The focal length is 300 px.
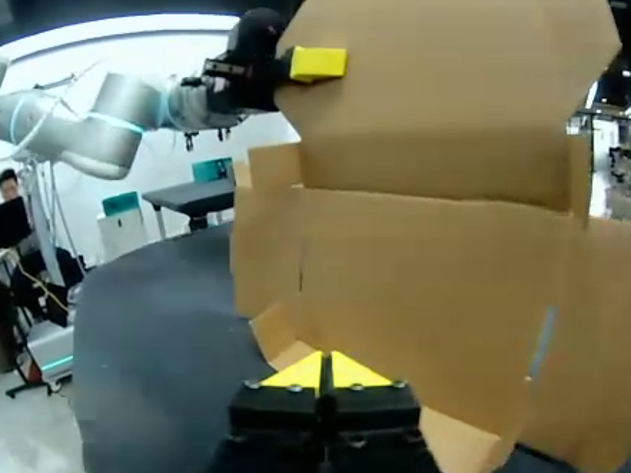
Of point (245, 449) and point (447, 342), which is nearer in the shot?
point (245, 449)

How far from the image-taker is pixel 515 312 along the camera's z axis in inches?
5.04

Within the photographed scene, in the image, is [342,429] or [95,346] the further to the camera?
[95,346]

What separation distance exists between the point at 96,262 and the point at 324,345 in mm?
2984

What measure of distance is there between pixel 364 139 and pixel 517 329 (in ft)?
0.49

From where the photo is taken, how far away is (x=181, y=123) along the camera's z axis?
37.6 cm

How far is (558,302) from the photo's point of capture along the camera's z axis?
108 millimetres

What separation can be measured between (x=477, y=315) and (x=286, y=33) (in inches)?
10.68

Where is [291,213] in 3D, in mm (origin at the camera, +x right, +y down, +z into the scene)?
(-20, -19, 249)

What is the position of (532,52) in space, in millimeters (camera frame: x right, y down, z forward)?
(104, -90, 95)

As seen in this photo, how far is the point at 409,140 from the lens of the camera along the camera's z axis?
16.4cm

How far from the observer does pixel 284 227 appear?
256mm

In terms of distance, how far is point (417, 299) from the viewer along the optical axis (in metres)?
0.17

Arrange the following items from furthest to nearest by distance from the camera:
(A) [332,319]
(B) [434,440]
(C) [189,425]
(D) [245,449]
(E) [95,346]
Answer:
(E) [95,346]
(A) [332,319]
(C) [189,425]
(B) [434,440]
(D) [245,449]

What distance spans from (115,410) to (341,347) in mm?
205

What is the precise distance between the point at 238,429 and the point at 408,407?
4.8cm

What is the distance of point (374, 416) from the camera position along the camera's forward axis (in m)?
0.07

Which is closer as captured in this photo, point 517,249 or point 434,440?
point 517,249

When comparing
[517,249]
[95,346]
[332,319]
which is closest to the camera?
[517,249]

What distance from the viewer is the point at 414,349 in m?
0.18

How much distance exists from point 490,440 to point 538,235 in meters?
0.13

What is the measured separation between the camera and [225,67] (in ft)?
0.72

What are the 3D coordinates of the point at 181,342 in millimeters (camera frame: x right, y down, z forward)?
(-141, 110, 277)
